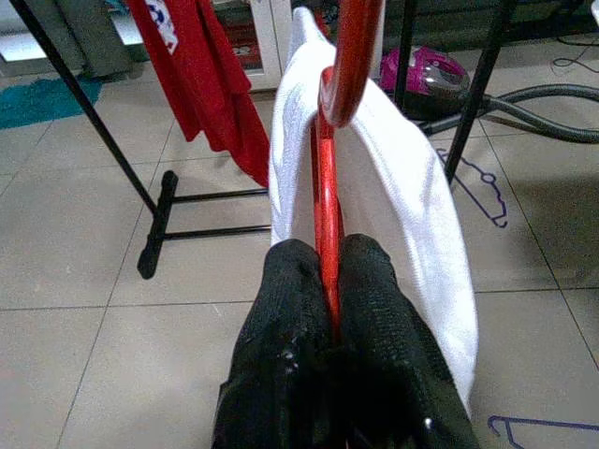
Give me the depth of the spot at pixel x=112, y=330. Report lengths in cm. Leave out the unit.
91.9
i need the depth for the spot at pixel x=322, y=185
Report lengths in cm. Leave out the unit.
9.3
I need to know: is the spot at pixel x=497, y=201 nearer the camera than the spot at pixel x=321, y=284 is? Yes or no?
No
Looking at this photo, is the spot at pixel x=482, y=195 farther from the camera than the spot at pixel x=57, y=424? Yes or no?
Yes
